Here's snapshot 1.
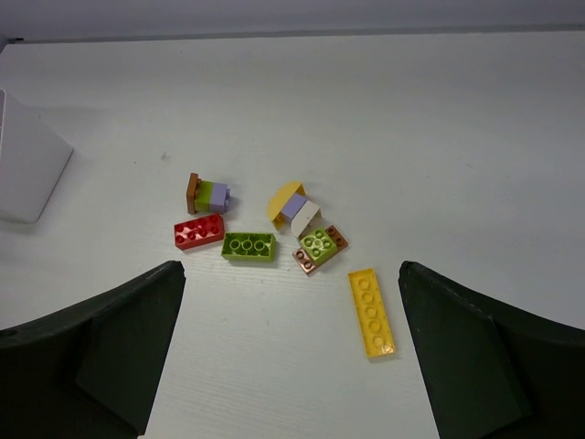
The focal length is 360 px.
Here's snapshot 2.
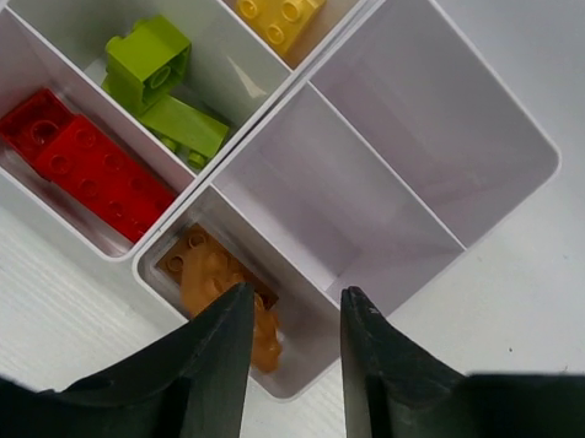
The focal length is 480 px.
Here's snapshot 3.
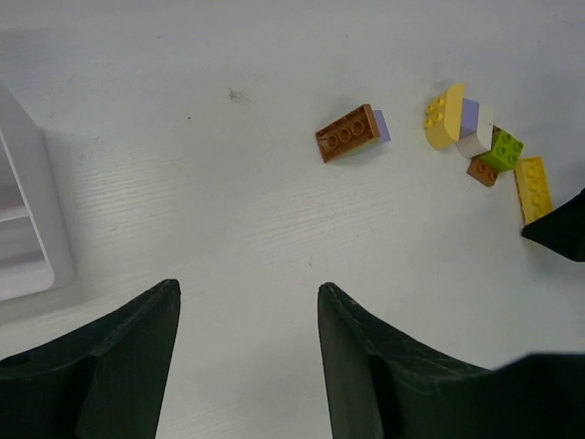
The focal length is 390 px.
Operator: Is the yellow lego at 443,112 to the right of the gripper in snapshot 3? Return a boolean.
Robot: true
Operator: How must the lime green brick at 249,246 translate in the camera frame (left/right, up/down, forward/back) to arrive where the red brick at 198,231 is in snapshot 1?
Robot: 6.7 cm left / 1.8 cm up / 1.3 cm forward
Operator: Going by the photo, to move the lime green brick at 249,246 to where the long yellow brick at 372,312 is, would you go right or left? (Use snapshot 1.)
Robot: right
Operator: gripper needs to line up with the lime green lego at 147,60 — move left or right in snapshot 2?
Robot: left
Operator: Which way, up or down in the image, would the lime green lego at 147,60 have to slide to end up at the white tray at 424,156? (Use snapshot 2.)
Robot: down
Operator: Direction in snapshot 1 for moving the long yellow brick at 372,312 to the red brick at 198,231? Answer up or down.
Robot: up
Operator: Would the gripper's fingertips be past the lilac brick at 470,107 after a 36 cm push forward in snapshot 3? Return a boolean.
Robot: true
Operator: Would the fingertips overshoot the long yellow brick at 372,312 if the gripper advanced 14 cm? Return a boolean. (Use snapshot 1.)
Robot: true
